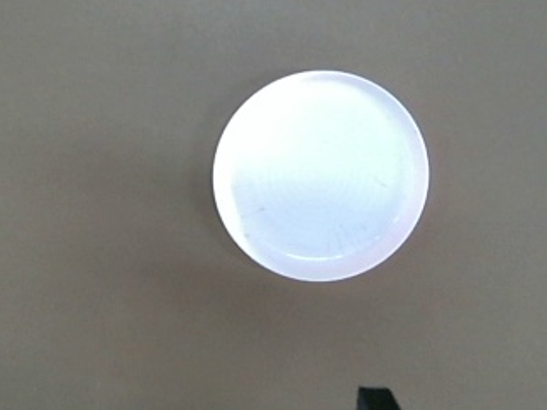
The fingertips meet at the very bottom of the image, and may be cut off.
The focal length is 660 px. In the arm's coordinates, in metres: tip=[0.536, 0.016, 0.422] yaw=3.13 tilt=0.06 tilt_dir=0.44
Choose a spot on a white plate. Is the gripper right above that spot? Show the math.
White plate: pixel (320, 161)
Spot straight below the gripper: (221, 166)
Offset right in the picture ≈ 0.086 m
Offset up in the picture ≈ 0.002 m
Picture right, in the arm's axes = (cos(yaw), sin(yaw)) = (cos(3.13), sin(3.13)) = (-1.000, 0.012)
Picture up, in the arm's axes = (-sin(yaw), cos(yaw)) = (-0.012, -1.000)
Move = offset right · picture right + offset up · picture up = 0.086 · (-1.000, 0.012) + 0.002 · (-0.012, -1.000) = (-0.086, -0.001) m
New position = tip + move = (0.536, 0.016) + (-0.086, -0.001) = (0.450, 0.015) m
Distance to move = √((-0.086)² + (-0.001)²) = 0.086 m
Lined up (within 0.02 m)? 0.086 ≥ 0.02, so no
